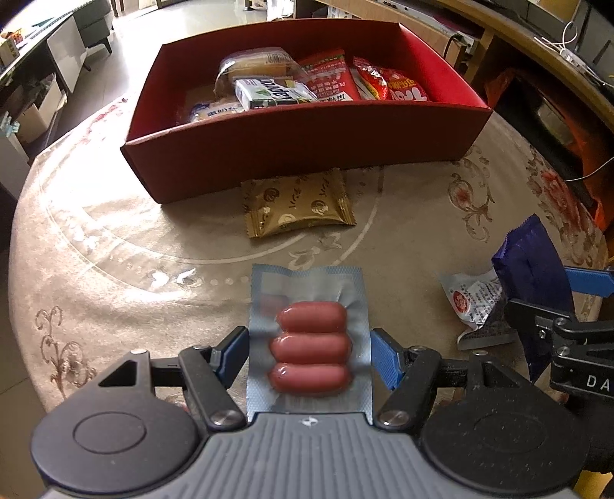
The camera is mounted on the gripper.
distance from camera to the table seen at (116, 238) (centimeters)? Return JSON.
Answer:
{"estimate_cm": 18.9}
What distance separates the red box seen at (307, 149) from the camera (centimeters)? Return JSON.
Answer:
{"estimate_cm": 18.9}
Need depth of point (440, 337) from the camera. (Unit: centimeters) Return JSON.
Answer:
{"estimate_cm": 17.4}
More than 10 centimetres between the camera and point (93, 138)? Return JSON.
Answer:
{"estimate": true}
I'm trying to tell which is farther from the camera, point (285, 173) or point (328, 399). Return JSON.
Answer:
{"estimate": "point (285, 173)"}
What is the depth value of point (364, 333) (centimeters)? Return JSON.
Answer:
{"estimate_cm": 14.7}
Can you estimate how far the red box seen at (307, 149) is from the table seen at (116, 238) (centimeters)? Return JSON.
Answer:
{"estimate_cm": 16.3}
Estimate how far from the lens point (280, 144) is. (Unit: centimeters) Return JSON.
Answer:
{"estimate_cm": 17.7}
